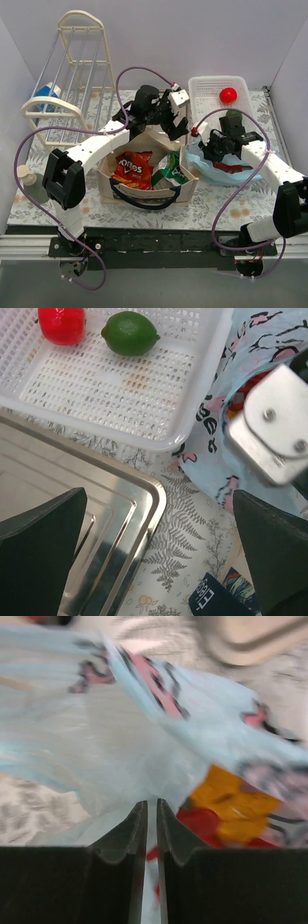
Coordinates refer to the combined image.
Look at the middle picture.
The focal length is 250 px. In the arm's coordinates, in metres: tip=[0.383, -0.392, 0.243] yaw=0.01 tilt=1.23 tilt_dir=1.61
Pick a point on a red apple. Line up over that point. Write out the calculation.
Red apple: pixel (62, 322)
Spot straight below the gripper: (172, 530)
Offset right in the image ≈ -0.169 m
Offset up in the image ≈ 0.314 m
Image right, in the arm's axes = (cos(yaw), sin(yaw)) = (cos(0.01), sin(0.01)) = (1.000, 0.010)
Image up, in the arm's axes = (-sin(yaw), cos(yaw)) = (-0.010, 1.000)
Move = offset right × image right + offset up × image up = -0.169 × (1.000, 0.010) + 0.314 × (-0.010, 1.000) = (-0.172, 0.312) m
Target = tip + move = (0.383, -0.392) + (-0.172, 0.312) = (0.211, -0.080) m
Length of the move = √((-0.172)² + 0.312²) = 0.356 m
Already lined up (within 0.02 m)? 0.356 ≥ 0.02, so no
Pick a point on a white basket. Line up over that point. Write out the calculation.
White basket: pixel (89, 385)
Spot straight below the gripper: (172, 530)
Offset right in the image ≈ -0.139 m
Offset up in the image ≈ 0.240 m
Image right, in the arm's axes = (cos(yaw), sin(yaw)) = (cos(0.01), sin(0.01)) = (1.000, 0.010)
Image up, in the arm's axes = (-sin(yaw), cos(yaw)) = (-0.010, 1.000)
Move = offset right × image right + offset up × image up = -0.139 × (1.000, 0.010) + 0.240 × (-0.010, 1.000) = (-0.141, 0.239) m
Target = tip + move = (0.383, -0.392) + (-0.141, 0.239) = (0.242, -0.153) m
Length of the move = √((-0.141)² + 0.239²) = 0.277 m
Already lined up (within 0.02 m)? 0.277 ≥ 0.02, so no
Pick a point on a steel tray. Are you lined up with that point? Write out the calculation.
Steel tray: pixel (31, 478)
Spot straight below the gripper: (172, 530)
Offset right in the image ≈ -0.218 m
Offset up in the image ≈ 0.079 m
Image right, in the arm's axes = (cos(yaw), sin(yaw)) = (cos(0.01), sin(0.01)) = (1.000, 0.010)
Image up, in the arm's axes = (-sin(yaw), cos(yaw)) = (-0.010, 1.000)
Move = offset right × image right + offset up × image up = -0.218 × (1.000, 0.010) + 0.079 × (-0.010, 1.000) = (-0.219, 0.077) m
Target = tip + move = (0.383, -0.392) + (-0.219, 0.077) = (0.164, -0.315) m
Length of the move = √((-0.219)² + 0.077²) = 0.232 m
Lined up (within 0.02 m)? 0.232 ≥ 0.02, so no
